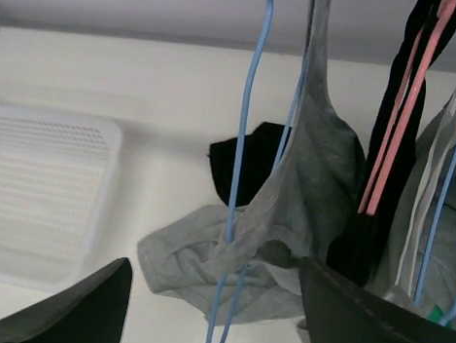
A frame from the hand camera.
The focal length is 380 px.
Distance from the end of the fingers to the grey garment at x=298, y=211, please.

about 0.268 metres

